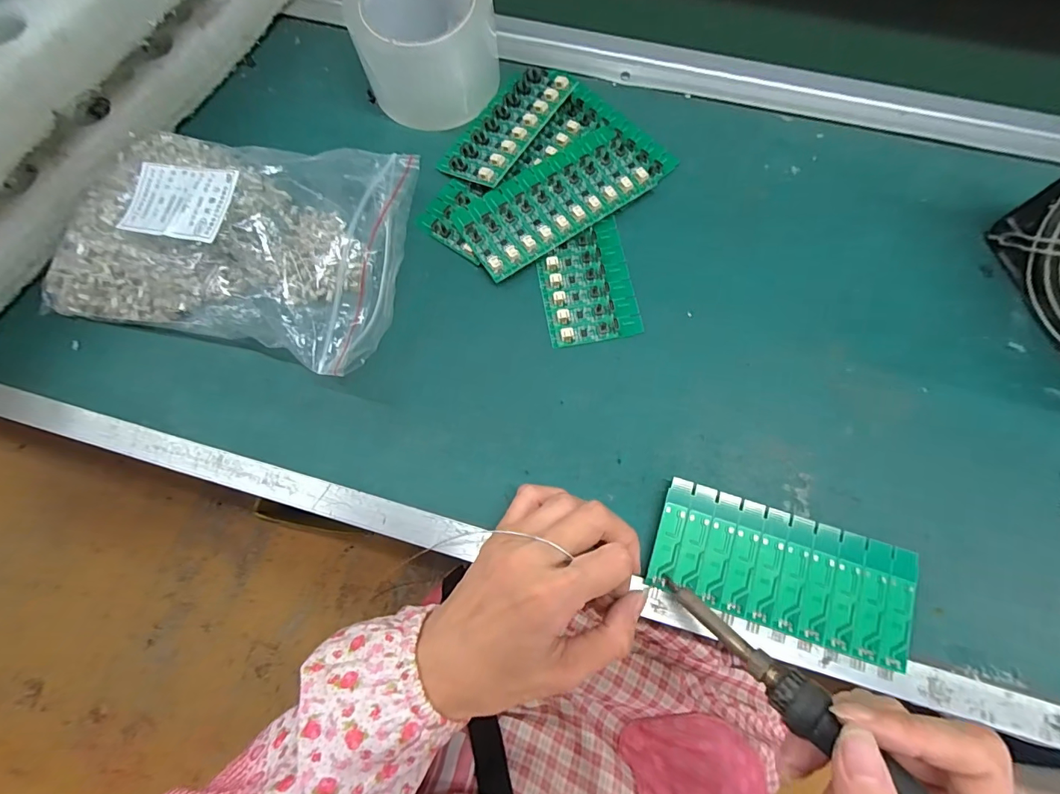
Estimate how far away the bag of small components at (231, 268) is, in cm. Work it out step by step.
Edges: (66, 228), (396, 290)
True size: about 22.8 cm
Apparent size = sqrt((396 - 66)^2 + (290 - 228)^2) = 336 px
Focal length: about 450 px
Distance = focal length * true size / apparent size = 450 * 22.8 / 336 = 30.5 cm
